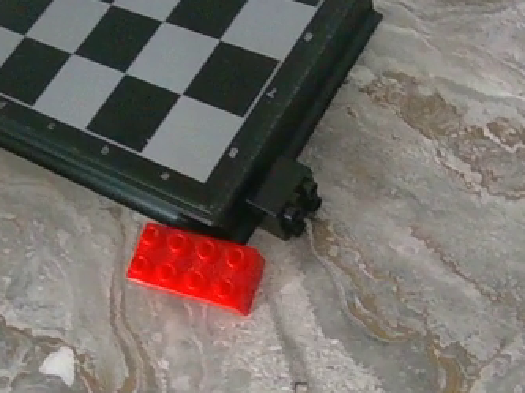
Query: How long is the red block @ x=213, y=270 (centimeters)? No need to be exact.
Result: The longest side of the red block @ x=213, y=270 is approximately 6 centimeters.
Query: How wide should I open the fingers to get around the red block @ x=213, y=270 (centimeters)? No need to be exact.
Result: A gripper closing on the red block @ x=213, y=270 needs an opening of about 3 centimeters.
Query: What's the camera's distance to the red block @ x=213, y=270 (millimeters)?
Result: From the lens, the red block @ x=213, y=270 is about 305 millimeters away.
